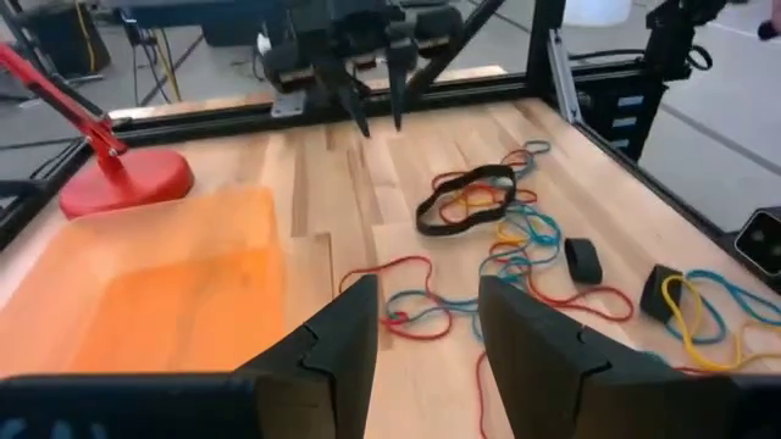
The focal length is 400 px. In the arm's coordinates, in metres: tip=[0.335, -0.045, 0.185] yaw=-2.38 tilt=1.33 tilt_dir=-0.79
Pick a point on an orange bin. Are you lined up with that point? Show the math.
Orange bin: at (148, 296)
Where the gripper would land if lowered vertically: below the image
Offset right in the image ≈ -0.248 m
Offset up in the image ≈ 0.179 m
Image right, in the arm's axes = (cos(yaw), sin(yaw)) = (cos(-2.38), sin(-2.38)) = (-0.724, -0.690)
Image up, in the arm's axes = (-sin(yaw), cos(yaw)) = (0.690, -0.724)
Move = offset right · image right + offset up · image up = -0.248 · (-0.724, -0.690) + 0.179 · (0.690, -0.724) = (0.303, 0.042) m
Target = tip + move = (0.335, -0.045) + (0.303, 0.042) = (0.638, -0.003) m
Length of the move = √(0.303² + 0.042²) = 0.306 m
Lined up (within 0.02 m)? 0.306 ≥ 0.02, so no
